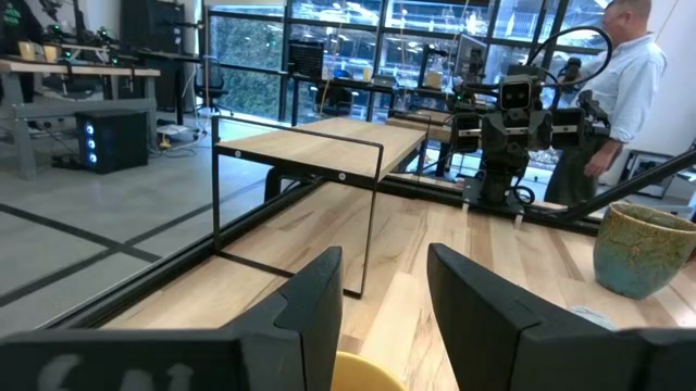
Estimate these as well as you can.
Depth estimate for the point at (516, 247), please. About 0.60 metres from the camera.
Next, the distance between the point at (62, 217) and the point at (165, 110). Somewhere around 1.92 metres.
Along the viewing direction, how far away is the point at (381, 50)? Roughly 3.65 metres.
